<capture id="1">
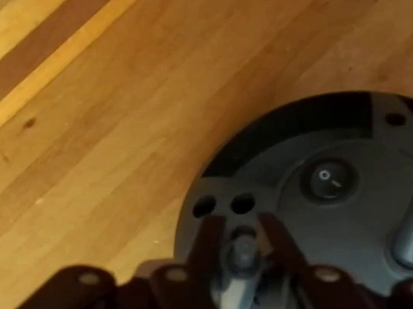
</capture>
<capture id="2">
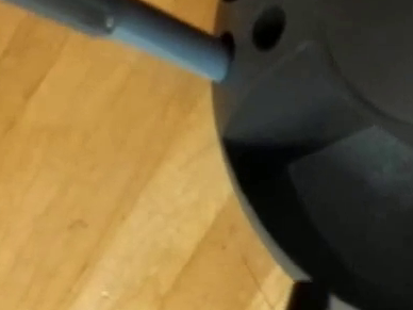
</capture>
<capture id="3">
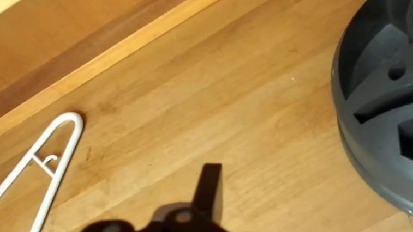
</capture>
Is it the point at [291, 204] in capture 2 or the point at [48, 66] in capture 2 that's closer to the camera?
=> the point at [291, 204] in capture 2
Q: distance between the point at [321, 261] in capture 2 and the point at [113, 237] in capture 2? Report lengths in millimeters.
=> 119 millimeters
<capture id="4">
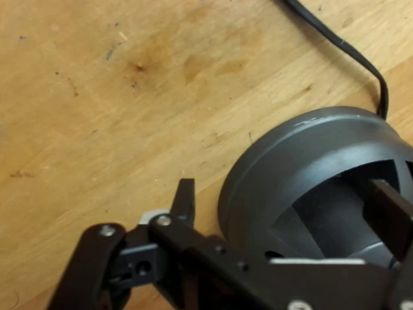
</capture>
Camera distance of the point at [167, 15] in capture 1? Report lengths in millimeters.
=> 406 millimeters
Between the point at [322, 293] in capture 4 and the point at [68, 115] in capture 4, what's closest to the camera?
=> the point at [322, 293] in capture 4
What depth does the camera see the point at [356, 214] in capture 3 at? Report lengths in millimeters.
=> 240 millimeters
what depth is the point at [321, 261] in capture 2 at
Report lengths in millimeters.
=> 195 millimeters
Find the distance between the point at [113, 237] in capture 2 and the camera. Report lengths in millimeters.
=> 297 millimeters
